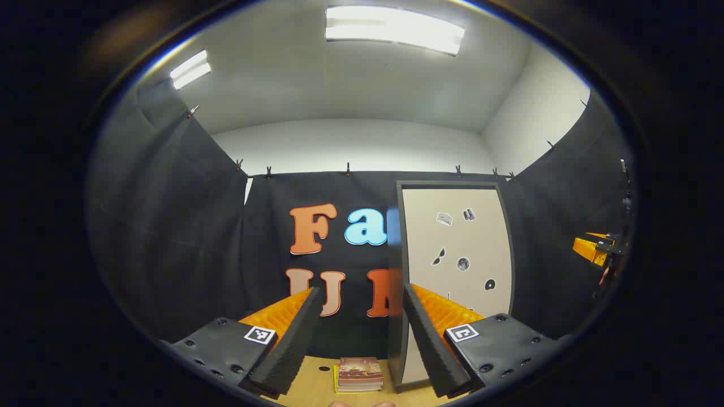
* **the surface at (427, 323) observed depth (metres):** 0.08
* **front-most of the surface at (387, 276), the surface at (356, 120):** surface at (387, 276)
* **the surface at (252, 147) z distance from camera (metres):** 2.01
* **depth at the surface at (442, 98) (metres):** 1.76
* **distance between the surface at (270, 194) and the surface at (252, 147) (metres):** 1.55
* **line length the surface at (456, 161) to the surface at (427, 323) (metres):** 2.34
